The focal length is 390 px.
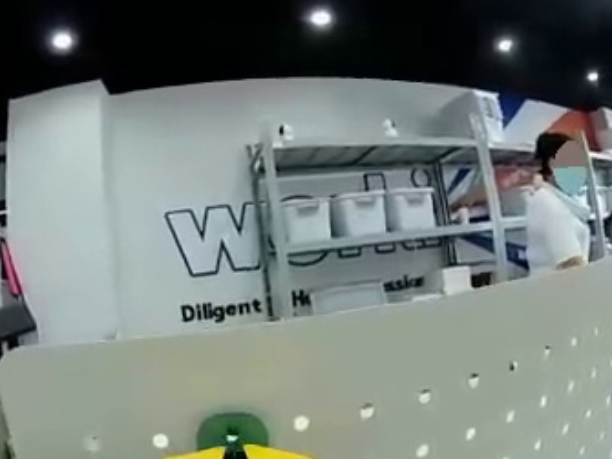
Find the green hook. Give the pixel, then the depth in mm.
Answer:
[232, 432], 117 mm

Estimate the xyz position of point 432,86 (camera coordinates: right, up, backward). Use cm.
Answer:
(117.1, 127.4, -319.1)

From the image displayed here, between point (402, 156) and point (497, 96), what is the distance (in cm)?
179.5

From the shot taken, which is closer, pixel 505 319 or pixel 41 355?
pixel 41 355

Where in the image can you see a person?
(556, 213)

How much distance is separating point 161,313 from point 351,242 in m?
1.310

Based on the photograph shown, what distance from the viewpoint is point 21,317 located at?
1.742 metres

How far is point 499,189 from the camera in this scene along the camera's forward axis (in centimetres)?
298.1

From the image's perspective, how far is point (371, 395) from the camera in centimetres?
13.5

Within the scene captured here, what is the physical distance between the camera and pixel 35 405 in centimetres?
10.4

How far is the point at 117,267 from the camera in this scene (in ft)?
7.371

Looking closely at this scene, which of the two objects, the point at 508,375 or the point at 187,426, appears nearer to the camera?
the point at 187,426

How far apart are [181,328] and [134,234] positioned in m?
0.705

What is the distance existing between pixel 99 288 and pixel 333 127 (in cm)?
199.9

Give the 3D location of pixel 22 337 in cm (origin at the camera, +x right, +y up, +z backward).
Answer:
(-171.1, -64.2, -182.8)

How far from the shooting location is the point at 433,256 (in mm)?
2906

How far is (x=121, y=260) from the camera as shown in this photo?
2.346 metres

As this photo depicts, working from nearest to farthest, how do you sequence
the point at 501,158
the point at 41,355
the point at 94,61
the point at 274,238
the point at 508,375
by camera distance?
the point at 41,355 < the point at 508,375 < the point at 274,238 < the point at 94,61 < the point at 501,158

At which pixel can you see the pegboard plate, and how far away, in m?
[455,423], 0.143 m

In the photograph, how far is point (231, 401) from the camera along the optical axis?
0.401 ft
